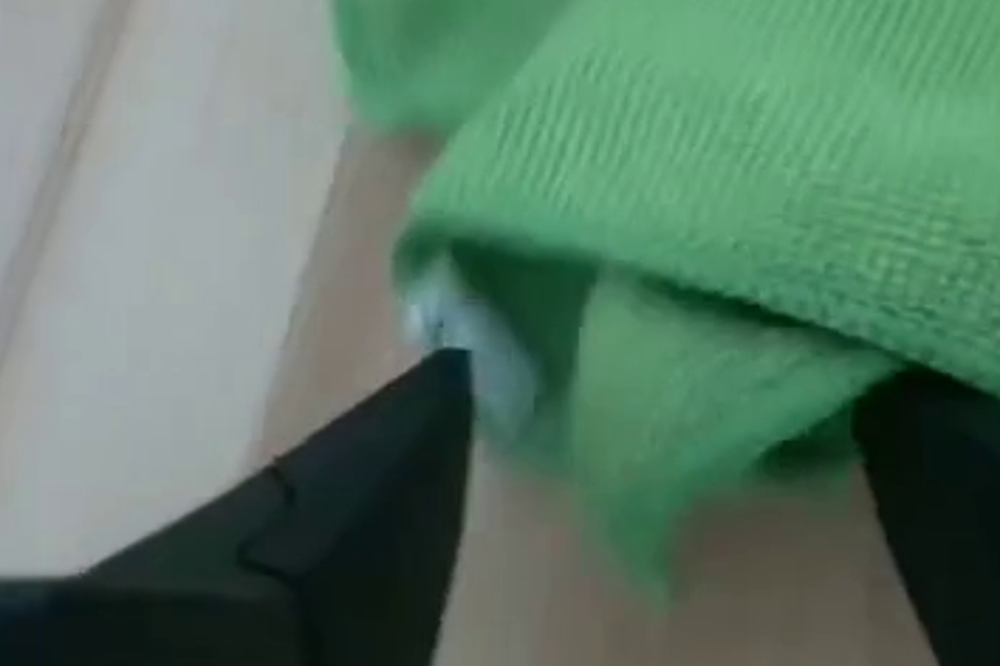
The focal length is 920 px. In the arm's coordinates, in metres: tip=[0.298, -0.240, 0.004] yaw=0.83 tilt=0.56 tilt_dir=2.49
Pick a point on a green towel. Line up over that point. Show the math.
Green towel: at (922, 29)
Spot straight below the gripper: (670, 393)
Gap right in the picture ≈ 0.027 m
Gap up in the picture ≈ 0.038 m
Picture right, in the arm's axes = (cos(yaw), sin(yaw)) = (cos(0.83), sin(0.83)) = (0.675, 0.738)
Picture up, in the arm's axes = (-sin(yaw), cos(yaw)) = (-0.738, 0.675)
Move = gap right * picture right + gap up * picture up = 0.027 * (0.675, 0.738) + 0.038 * (-0.738, 0.675) = (-0.010, 0.046) m
New position = tip + move = (0.298, -0.240) + (-0.010, 0.046) = (0.288, -0.194) m
Distance to move = sqrt((-0.010)^2 + 0.046^2) = 0.047 m
Lined up before the move (within 0.02 m)? 0.047 >= 0.02, so no
